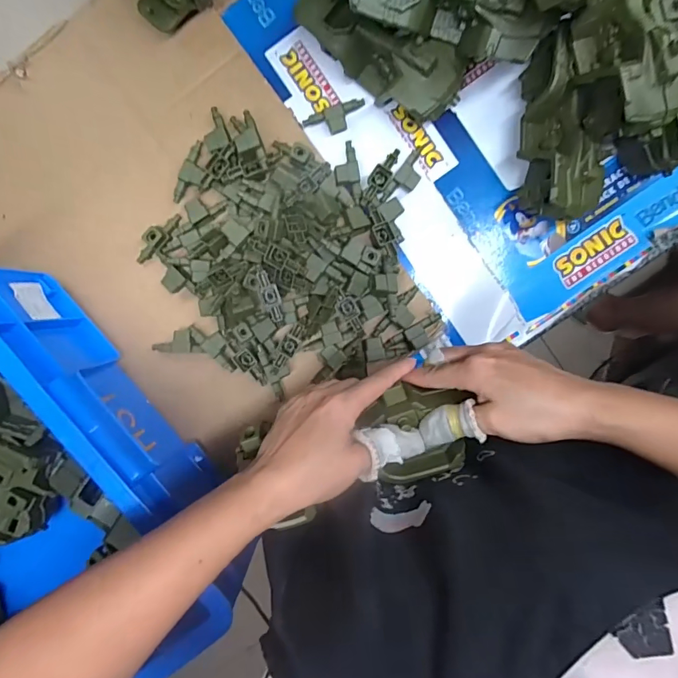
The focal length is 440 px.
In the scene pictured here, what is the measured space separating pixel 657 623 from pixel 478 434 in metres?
0.15

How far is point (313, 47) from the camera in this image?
478mm

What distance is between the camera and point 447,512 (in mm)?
249

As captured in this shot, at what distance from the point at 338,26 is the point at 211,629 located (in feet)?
1.82

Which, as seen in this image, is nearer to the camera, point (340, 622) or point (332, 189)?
point (340, 622)

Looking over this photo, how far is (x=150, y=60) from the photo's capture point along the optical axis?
1.542ft

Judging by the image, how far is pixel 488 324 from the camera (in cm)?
49.2

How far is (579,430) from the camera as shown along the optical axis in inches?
10.65

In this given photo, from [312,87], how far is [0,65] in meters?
0.34

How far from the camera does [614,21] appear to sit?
376mm

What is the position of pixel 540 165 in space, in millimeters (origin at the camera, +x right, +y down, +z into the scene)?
(195, -168, 427)

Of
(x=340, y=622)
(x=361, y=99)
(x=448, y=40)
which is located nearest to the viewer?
(x=340, y=622)

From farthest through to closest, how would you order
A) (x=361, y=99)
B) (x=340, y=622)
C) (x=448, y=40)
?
(x=361, y=99)
(x=448, y=40)
(x=340, y=622)

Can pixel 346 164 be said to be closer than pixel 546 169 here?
No

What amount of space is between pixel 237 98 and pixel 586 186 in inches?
14.37

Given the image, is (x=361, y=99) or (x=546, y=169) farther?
(x=361, y=99)

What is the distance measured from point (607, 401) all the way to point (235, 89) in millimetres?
459

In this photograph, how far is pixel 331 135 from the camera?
1.568 ft

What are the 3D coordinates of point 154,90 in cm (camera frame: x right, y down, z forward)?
(-19.7, -26.7, 47.3)

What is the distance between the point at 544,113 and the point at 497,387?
30.4cm

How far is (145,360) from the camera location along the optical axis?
0.49 metres

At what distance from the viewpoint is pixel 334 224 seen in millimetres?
472

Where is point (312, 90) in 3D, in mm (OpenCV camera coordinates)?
(-29, -272, 483)
